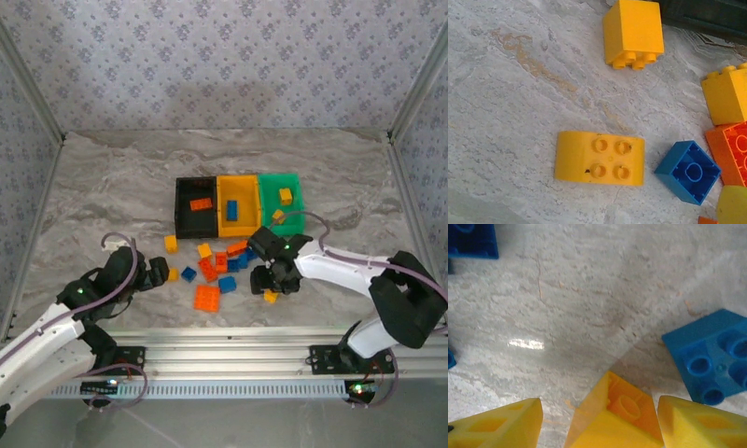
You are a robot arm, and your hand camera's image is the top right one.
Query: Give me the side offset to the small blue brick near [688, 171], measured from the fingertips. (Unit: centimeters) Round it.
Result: right 8 cm
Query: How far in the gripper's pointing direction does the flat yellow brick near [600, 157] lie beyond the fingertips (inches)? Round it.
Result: 3 in
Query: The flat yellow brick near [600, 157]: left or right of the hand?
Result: right
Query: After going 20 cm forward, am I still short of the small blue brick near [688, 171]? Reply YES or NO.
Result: NO
